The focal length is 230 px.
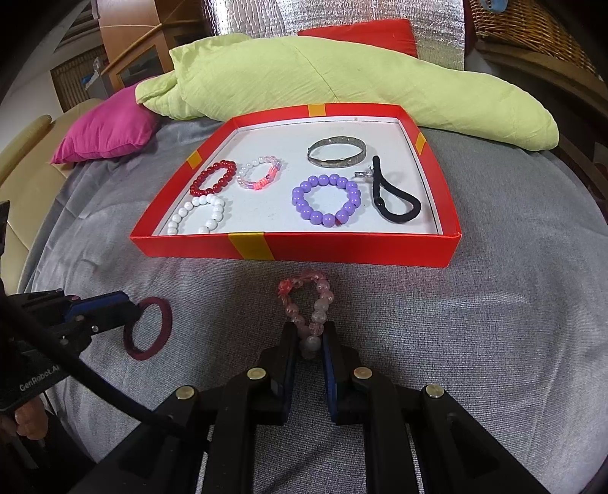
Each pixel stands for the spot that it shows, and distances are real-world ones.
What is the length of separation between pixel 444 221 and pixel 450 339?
7.8 centimetres

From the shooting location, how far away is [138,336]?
0.463 feet

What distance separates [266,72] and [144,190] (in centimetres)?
26.9

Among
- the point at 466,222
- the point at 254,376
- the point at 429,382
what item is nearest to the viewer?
the point at 254,376

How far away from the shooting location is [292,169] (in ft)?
0.72

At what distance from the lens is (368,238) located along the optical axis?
4.93 inches

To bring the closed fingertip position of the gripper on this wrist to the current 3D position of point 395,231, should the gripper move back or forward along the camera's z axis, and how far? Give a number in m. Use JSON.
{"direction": "forward", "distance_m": 0.025}

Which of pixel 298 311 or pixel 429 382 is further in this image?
pixel 298 311

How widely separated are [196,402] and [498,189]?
298 mm

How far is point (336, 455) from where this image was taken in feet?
0.28

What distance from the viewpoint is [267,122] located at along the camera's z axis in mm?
313

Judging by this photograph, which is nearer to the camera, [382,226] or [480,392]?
[480,392]

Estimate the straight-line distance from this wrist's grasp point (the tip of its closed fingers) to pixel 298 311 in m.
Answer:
0.01

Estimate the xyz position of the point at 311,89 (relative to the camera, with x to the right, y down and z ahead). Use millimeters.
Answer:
(6, -272, 278)

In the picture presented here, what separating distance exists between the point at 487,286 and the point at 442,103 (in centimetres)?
28.0

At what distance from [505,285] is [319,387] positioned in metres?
0.14

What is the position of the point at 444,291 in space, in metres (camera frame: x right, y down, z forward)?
(0.084, 0.015, 0.126)

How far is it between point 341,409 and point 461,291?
0.355 ft

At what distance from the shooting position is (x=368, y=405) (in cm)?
6.3

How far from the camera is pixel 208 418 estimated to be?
0.06m

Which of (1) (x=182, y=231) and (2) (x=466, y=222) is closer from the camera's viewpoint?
(2) (x=466, y=222)

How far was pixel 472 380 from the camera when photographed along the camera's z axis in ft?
0.30

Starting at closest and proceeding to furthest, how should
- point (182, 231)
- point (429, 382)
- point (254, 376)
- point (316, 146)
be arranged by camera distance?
1. point (254, 376)
2. point (429, 382)
3. point (182, 231)
4. point (316, 146)

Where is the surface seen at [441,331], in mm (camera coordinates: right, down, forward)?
(75, 36, 113)

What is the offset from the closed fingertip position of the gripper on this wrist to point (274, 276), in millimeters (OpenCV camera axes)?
(-23, -31, 23)

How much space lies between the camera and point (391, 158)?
212mm

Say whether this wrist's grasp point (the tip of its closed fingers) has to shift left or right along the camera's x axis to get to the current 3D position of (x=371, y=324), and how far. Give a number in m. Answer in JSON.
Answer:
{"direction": "right", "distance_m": 0.034}
